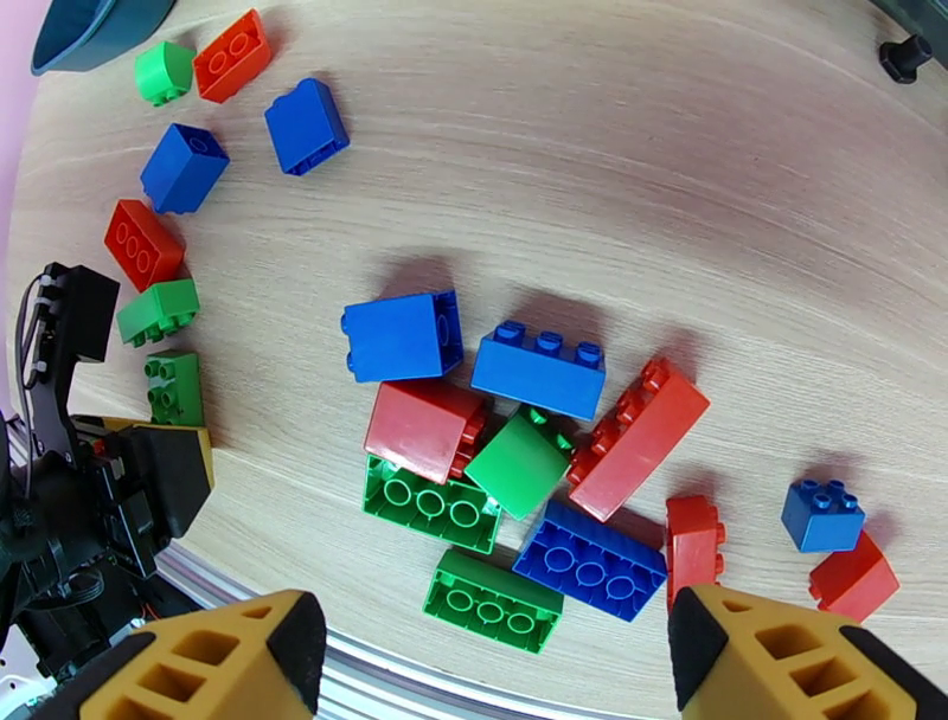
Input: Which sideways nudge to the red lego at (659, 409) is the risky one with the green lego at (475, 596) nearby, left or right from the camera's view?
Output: left
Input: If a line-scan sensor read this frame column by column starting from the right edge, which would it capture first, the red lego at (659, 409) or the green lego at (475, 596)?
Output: the red lego
